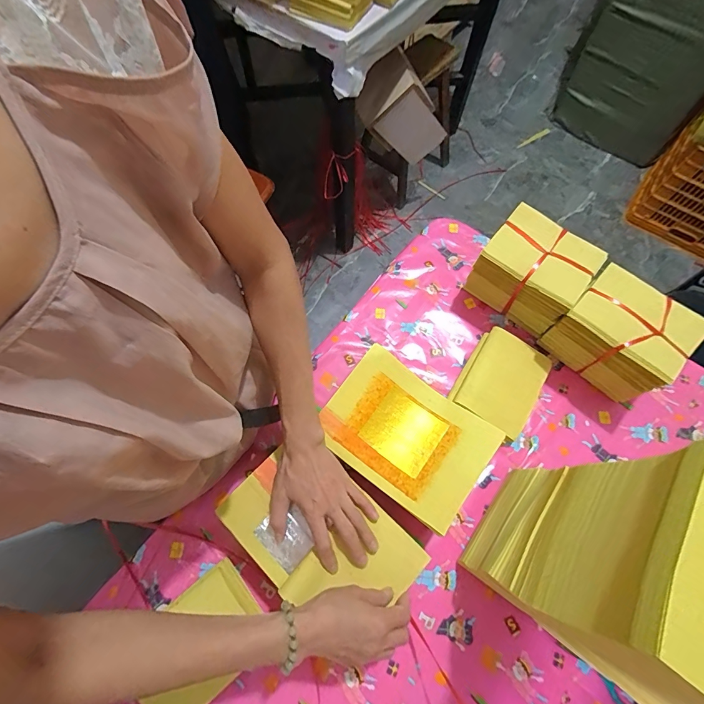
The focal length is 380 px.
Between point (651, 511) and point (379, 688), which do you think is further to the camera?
point (379, 688)

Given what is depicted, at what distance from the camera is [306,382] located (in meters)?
0.450

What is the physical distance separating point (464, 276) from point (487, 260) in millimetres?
119

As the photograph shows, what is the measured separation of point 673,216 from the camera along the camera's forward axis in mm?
1484

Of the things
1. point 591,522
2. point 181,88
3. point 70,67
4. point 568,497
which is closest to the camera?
point 70,67

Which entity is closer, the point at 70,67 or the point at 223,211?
the point at 70,67

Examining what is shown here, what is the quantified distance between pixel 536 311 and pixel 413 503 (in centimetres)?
36.6

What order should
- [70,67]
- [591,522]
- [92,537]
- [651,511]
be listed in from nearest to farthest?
1. [70,67]
2. [651,511]
3. [591,522]
4. [92,537]

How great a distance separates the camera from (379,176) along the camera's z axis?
1.755 metres

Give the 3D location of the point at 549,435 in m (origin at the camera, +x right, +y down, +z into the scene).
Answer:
(0.327, 0.138, 0.629)

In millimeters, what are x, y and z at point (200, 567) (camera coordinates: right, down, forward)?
(-218, 310, 548)

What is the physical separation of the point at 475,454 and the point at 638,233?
1.654 metres

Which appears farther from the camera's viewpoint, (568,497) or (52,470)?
(568,497)

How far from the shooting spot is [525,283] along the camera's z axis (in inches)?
23.15

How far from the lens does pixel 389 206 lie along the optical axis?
160.6 centimetres

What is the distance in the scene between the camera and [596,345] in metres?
0.563

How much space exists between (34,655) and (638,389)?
74.0 cm

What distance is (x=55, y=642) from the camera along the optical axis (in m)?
0.289

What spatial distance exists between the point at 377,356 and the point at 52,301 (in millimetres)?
409

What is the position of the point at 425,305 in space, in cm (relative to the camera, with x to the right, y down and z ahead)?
(13.7, -8.7, 70.8)

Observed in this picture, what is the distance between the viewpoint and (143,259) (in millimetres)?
236

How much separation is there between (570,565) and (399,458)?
22.9cm

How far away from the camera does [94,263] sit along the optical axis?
0.682 ft
